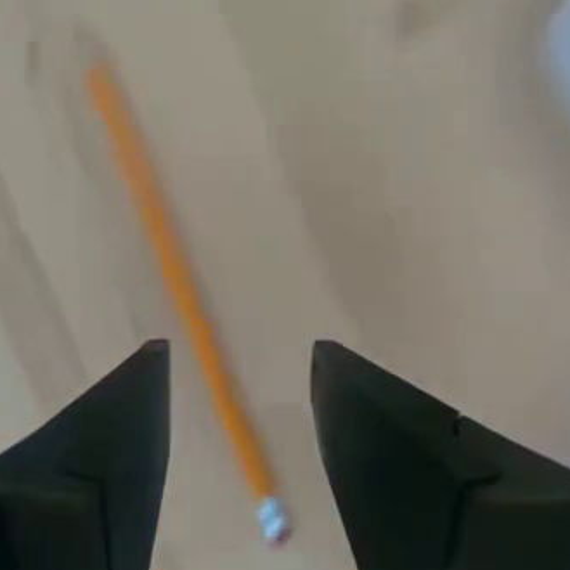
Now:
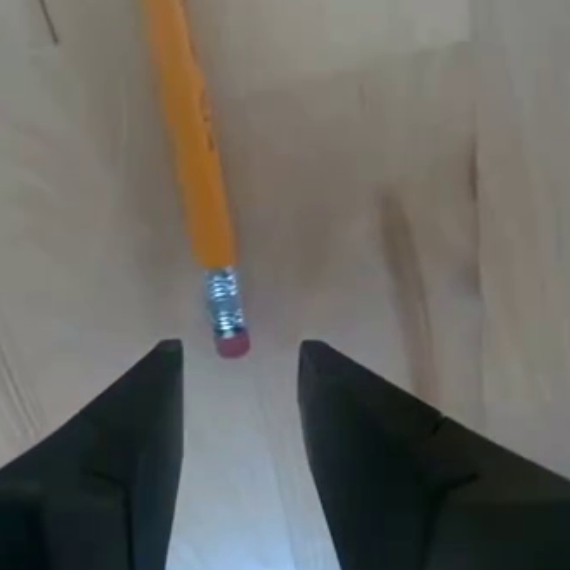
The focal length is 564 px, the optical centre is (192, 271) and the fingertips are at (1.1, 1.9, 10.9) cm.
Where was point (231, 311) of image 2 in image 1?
[280, 522]
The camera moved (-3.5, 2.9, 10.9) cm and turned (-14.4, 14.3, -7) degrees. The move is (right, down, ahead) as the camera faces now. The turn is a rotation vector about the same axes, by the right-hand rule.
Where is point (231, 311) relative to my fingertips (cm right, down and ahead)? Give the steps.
Same point in image 1: (280, 522)
Lens distortion: small
Without the rotation = (280, 522) rotated by (14.4, -14.3, 7) degrees = (116, 365)
Shift in x = 116 - 231 = -115 px
Pixels from centre = 116 - 192 = -76 px
Depth = (focal length × move right - pixels from centre × move ahead) / shift = (564 × (-3.5) - (-76) × 10.9) / (-115) = (-1974 - (-828.4)) / (-115) = -1145.6 / (-115) = 10.0 cm
Right of the camera = (x - centre x) × depth / focal length = (231 - 192) × 10.0 / 564 = 0.7 cm
Down from the camera = (y - centre y) × depth / focal length = (311 - 271) × 10.0 / 564 = 0.7 cm
Offset = (right, down, depth) - fingertips = (0.7, 0.7, 10.0) - (1.1, 1.9, 10.9) = (-0.4, -1.2, -0.9) cm
If I closed now, would that point be between the fingertips? maybe
